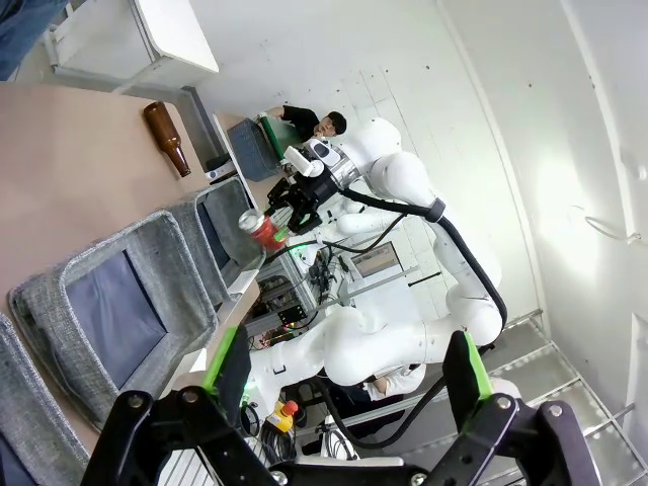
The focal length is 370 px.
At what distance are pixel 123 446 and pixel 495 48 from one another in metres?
3.005

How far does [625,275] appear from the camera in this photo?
172.0cm

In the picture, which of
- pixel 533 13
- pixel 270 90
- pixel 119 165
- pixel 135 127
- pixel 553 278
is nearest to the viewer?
pixel 119 165

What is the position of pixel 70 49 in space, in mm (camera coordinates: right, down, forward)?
(-1350, -1061, 1403)

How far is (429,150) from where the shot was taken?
312.1cm

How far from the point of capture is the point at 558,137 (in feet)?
6.614

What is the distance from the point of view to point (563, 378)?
261.6cm

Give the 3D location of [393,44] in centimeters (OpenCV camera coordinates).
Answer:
(62.4, -183.6, 290.7)

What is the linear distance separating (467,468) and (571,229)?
2829mm

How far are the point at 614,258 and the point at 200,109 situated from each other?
374.6 centimetres

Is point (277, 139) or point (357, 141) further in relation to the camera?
point (277, 139)

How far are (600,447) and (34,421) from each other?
3.054m

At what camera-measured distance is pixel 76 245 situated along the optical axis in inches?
17.92

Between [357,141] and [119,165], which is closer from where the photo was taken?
[119,165]

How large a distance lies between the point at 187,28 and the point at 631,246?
252.8 centimetres

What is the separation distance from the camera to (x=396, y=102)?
3068 millimetres

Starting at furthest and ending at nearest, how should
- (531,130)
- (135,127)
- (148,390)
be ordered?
(531,130) → (135,127) → (148,390)

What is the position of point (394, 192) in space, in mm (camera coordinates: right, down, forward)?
(142, -112, 724)

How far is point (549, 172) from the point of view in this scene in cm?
231.7

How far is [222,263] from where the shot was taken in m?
0.879

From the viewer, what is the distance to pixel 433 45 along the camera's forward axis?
2849mm

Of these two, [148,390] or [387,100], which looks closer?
[148,390]
